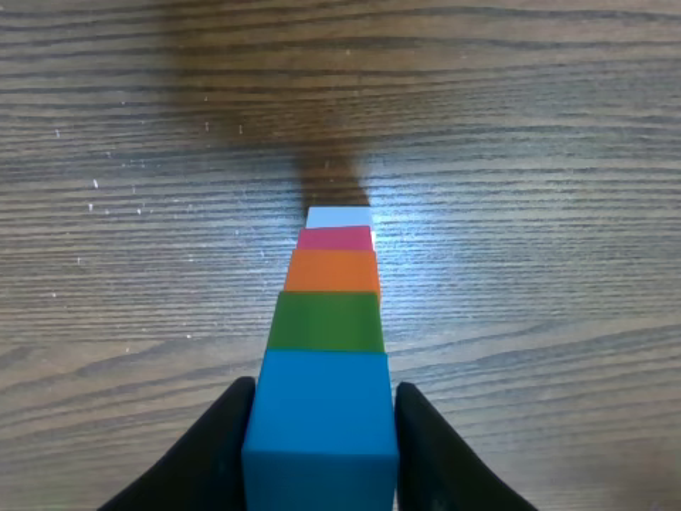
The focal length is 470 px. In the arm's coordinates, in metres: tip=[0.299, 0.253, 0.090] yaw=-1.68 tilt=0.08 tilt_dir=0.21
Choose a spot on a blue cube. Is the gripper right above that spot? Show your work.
Blue cube: at (322, 405)
Where the gripper would land: (323, 403)
Gap right in the image ~ 0.001 m
Gap up in the image ~ 0.013 m
Image right, in the arm's axes = (cos(yaw), sin(yaw)) = (cos(-1.68), sin(-1.68)) = (-0.109, -0.994)
Image up, in the arm's axes = (-sin(yaw), cos(yaw)) = (0.994, -0.109)
Move = gap right * image right + gap up * image up = 0.001 * (-0.109, -0.994) + 0.013 * (0.994, -0.109) = (0.013, -0.002) m
Goal = tip + move = (0.299, 0.253) + (0.013, -0.002) = (0.312, 0.251) m
Length of the move = sqrt(0.013**2 + (-0.002)**2) = 0.013 m
Lined up (within 0.02 m)? 0.013 < 0.02, so yes
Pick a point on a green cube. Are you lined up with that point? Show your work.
Green cube: at (324, 320)
Where the gripper would land: (323, 403)
Gap right in the image ~ 0.000 m
Gap up in the image ~ 0.015 m
Image right, in the arm's axes = (cos(yaw), sin(yaw)) = (cos(-1.68), sin(-1.68)) = (-0.109, -0.994)
Image up, in the arm's axes = (-sin(yaw), cos(yaw)) = (0.994, -0.109)
Move = gap right * image right + gap up * image up = 0.000 * (-0.109, -0.994) + 0.015 * (0.994, -0.109) = (0.015, -0.002) m
Goal = tip + move = (0.299, 0.253) + (0.015, -0.002) = (0.314, 0.251) m
Length of the move = sqrt(0.015**2 + (-0.002)**2) = 0.015 m
Lined up (within 0.02 m)? 0.015 < 0.02, so yes
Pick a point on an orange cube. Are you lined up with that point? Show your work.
Orange cube: at (334, 270)
Where the gripper would land: (323, 403)
Gap right in the image ~ 0.001 m
Gap up in the image ~ 0.015 m
Image right, in the arm's axes = (cos(yaw), sin(yaw)) = (cos(-1.68), sin(-1.68)) = (-0.109, -0.994)
Image up, in the arm's axes = (-sin(yaw), cos(yaw)) = (0.994, -0.109)
Move = gap right * image right + gap up * image up = 0.001 * (-0.109, -0.994) + 0.015 * (0.994, -0.109) = (0.015, -0.003) m
Goal = tip + move = (0.299, 0.253) + (0.015, -0.003) = (0.314, 0.250) m
Length of the move = sqrt(0.015**2 + (-0.003)**2) = 0.015 m
Lined up (within 0.02 m)? 0.015 < 0.02, so yes
